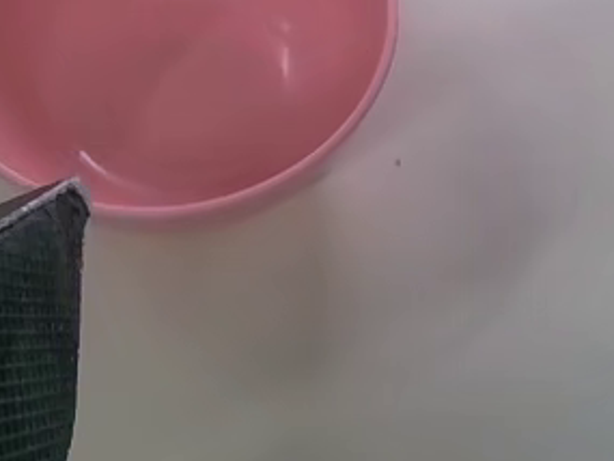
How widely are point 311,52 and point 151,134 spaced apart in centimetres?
5.5

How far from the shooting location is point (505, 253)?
0.26 metres

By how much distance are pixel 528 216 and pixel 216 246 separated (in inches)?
3.80

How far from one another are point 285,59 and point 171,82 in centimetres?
3.7

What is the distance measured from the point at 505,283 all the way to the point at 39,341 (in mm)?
189

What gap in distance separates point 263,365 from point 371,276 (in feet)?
0.13

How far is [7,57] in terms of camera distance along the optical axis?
0.24m

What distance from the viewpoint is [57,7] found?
25.8 centimetres

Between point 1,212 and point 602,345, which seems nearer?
point 1,212

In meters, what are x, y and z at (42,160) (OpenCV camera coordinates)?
(-0.075, -0.020, 0.238)

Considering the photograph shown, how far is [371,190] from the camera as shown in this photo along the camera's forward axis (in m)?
0.26

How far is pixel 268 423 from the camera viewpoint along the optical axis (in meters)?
0.23

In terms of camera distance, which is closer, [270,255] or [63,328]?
[63,328]

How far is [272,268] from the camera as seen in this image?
9.74 inches

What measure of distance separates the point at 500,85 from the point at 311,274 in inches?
3.74

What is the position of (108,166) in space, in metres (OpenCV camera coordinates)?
(-0.058, -0.019, 0.250)

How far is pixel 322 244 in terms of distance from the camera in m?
0.25

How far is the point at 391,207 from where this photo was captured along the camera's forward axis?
0.26 m

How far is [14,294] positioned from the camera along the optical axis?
3.23 inches

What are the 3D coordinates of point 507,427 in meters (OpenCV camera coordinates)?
(0.054, 0.052, 0.239)
